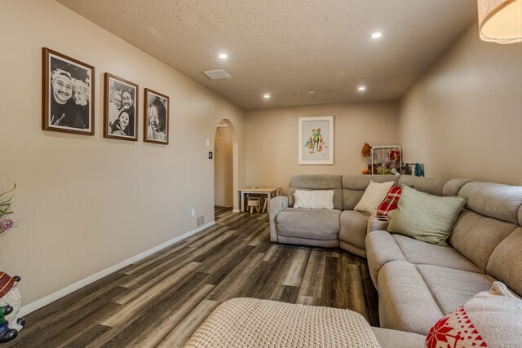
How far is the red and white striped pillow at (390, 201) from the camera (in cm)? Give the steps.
Opposite edges: (400, 186), (380, 218)
Physical size ~ 43.1 cm
Apparent size = sqrt((400 - 380)**2 + (218 - 186)**2) = 38 px
Focal length ~ 250 px
Distance = focal length * physical size / apparent size = 250 * 43.1 / 38 = 283.6 cm
